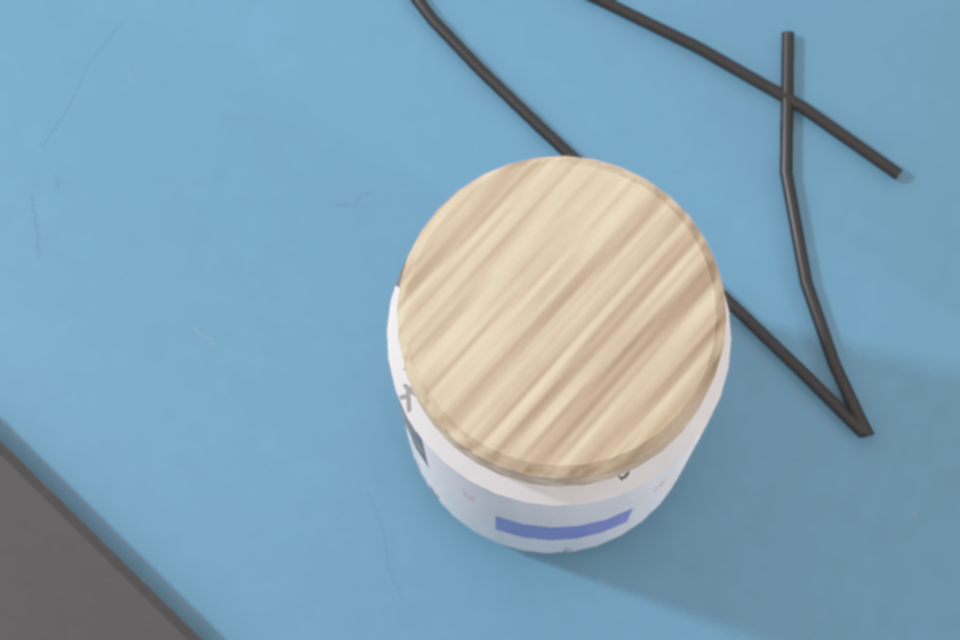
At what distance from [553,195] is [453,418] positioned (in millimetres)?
45

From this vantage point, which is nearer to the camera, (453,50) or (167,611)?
(167,611)

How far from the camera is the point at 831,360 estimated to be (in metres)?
0.51

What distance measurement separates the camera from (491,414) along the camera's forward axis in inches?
15.90

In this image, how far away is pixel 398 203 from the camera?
526 mm

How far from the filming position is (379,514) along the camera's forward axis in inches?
20.10

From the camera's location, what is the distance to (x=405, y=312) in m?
0.41

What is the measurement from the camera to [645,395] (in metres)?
0.40

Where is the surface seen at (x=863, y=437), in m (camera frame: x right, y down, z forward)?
(0.088, 0.027, 0.512)

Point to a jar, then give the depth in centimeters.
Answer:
[557,351], 40.6 centimeters

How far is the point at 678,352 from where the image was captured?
40.6 cm

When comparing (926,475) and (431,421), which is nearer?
(431,421)

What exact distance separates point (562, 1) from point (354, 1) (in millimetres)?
50

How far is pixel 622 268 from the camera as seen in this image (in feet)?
1.34

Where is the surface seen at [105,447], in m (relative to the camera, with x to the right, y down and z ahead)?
(-0.086, 0.029, 0.515)

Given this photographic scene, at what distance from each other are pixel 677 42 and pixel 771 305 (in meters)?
0.07

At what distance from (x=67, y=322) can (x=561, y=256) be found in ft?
0.52

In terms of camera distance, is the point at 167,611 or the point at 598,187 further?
the point at 167,611
